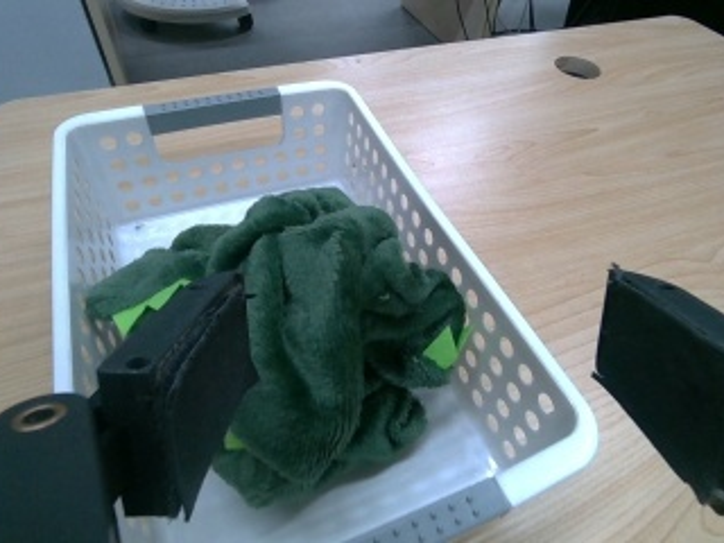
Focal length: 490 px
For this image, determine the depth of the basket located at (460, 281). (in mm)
228 mm
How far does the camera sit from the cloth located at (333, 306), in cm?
17 cm
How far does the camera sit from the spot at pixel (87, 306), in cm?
21 cm
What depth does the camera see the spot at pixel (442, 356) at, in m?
0.21 m
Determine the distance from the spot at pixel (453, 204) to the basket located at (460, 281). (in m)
0.14 m
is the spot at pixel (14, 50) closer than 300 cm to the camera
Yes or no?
Yes
